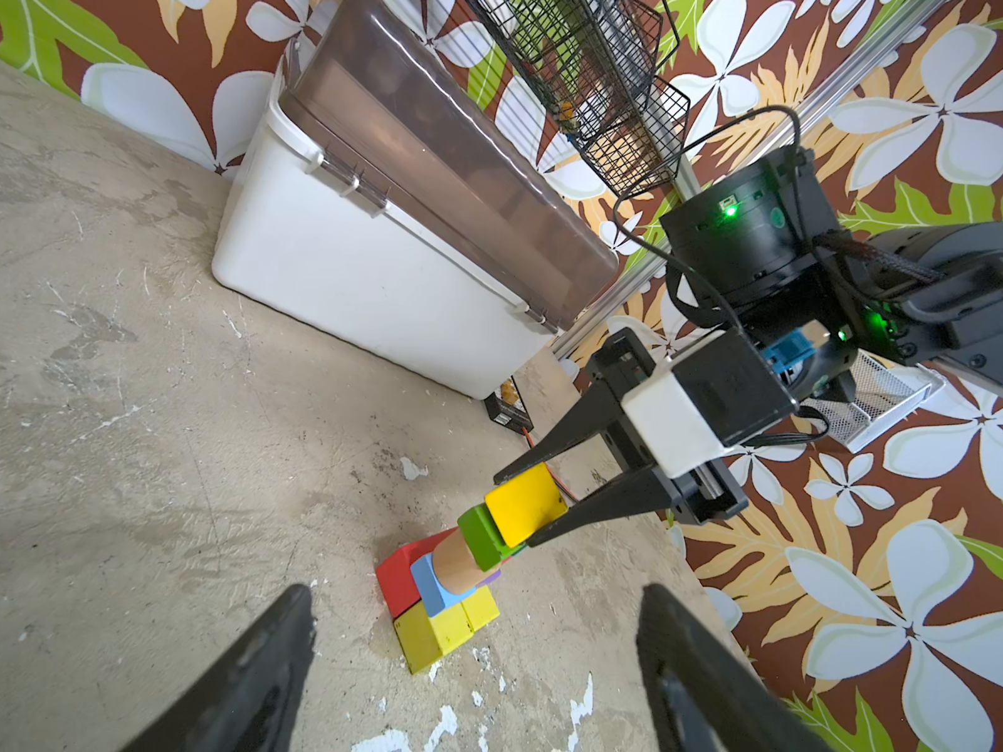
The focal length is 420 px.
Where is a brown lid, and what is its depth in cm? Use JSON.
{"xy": [376, 100], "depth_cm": 27.7}
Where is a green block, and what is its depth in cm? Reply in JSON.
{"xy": [476, 523], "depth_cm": 22.9}
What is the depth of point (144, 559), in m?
0.19
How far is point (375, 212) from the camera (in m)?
0.31
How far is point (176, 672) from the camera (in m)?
0.17
